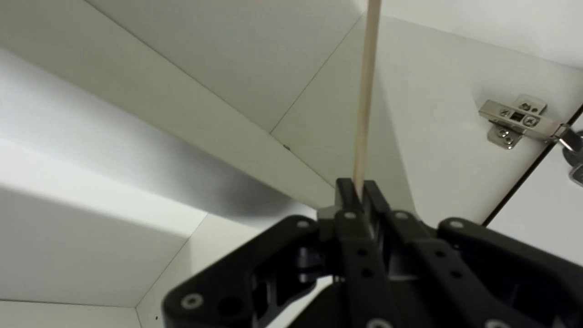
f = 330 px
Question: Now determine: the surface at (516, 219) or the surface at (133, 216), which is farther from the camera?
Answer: surface at (133, 216)

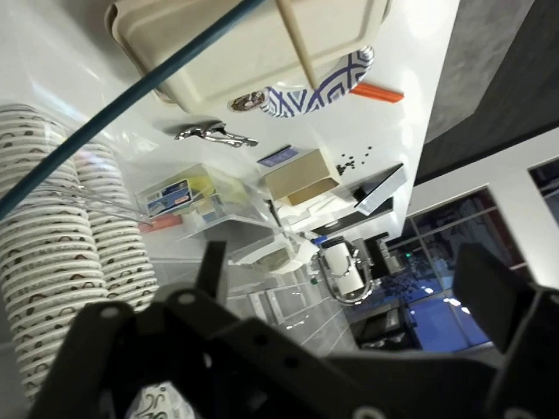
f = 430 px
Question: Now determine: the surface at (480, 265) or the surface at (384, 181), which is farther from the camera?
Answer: surface at (384, 181)

